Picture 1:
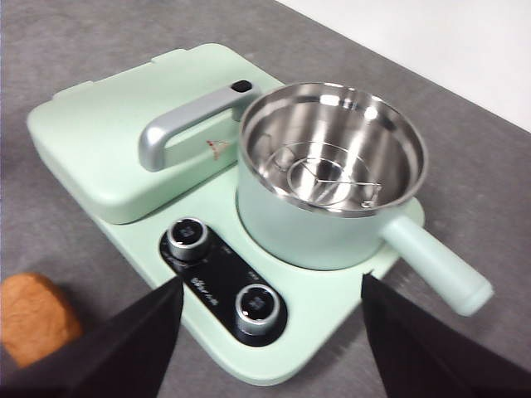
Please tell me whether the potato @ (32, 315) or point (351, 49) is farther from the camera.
Point (351, 49)

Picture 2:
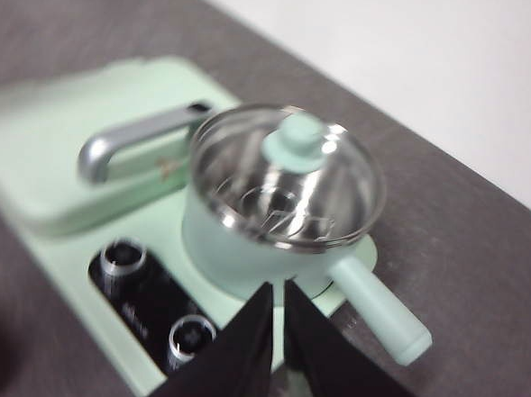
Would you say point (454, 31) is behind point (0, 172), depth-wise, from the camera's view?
Yes

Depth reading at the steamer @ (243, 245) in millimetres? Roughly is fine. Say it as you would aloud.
Two hundred eighty-eight millimetres

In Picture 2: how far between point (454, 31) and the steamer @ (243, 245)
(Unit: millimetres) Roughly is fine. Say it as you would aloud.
Five hundred three millimetres

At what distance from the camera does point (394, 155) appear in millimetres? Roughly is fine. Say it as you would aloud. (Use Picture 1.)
Three hundred thirty-nine millimetres

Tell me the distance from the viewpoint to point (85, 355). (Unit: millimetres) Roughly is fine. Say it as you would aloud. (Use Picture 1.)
Seventy-six millimetres

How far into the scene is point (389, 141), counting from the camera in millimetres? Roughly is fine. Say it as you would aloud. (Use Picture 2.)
Six hundred fifty-two millimetres

